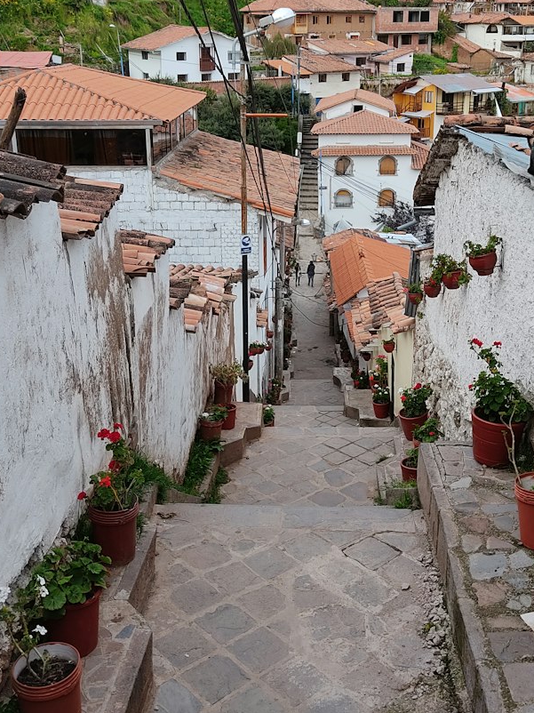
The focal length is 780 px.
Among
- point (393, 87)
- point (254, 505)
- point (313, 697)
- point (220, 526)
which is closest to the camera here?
point (313, 697)

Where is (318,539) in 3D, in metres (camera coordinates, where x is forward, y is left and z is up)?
(7.18, -0.47, -1.62)

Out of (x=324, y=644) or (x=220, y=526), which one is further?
(x=220, y=526)

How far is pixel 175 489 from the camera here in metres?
8.71

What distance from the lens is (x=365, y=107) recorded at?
44472 mm

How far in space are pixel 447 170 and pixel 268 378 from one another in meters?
12.5

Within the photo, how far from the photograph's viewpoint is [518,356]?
683 centimetres

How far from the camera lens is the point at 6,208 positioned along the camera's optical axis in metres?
3.68

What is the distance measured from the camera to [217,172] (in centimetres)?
1945

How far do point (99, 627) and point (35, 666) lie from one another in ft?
3.16

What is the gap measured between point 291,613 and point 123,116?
13152mm

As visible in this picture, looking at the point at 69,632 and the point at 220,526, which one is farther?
the point at 220,526

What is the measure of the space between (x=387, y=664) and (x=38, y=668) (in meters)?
2.49

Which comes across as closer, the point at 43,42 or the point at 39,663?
the point at 39,663

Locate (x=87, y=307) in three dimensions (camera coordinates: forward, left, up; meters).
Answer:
(5.73, 1.30, 0.37)

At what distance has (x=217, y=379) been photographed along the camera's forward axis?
12529 millimetres

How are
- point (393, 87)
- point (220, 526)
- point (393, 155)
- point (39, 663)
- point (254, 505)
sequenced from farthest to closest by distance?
point (393, 87) > point (393, 155) > point (254, 505) > point (220, 526) > point (39, 663)

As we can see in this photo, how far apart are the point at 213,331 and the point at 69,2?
1502 inches

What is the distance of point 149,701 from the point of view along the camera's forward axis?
201 inches

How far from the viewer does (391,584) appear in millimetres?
6411

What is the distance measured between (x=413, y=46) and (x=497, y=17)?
9.04 meters

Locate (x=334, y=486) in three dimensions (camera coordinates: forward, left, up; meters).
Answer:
(10.12, -0.86, -1.63)

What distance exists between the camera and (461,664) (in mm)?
5185
